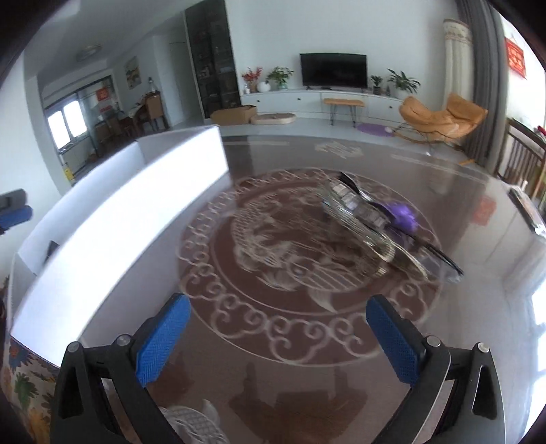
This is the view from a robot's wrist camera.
How far from the camera would you say the box seen at (136, 212) is in inches? Roughly is fine. -> 10 in
How much distance separates the camera from pixel (239, 60) in inches? Roughly is fine. -> 90 in
From where the camera stands, is pixel (406, 338) or pixel (218, 332) closer? -> pixel (406, 338)
Okay, pixel (145, 147) versus pixel (117, 240): which one's closer to the camera? -> pixel (117, 240)
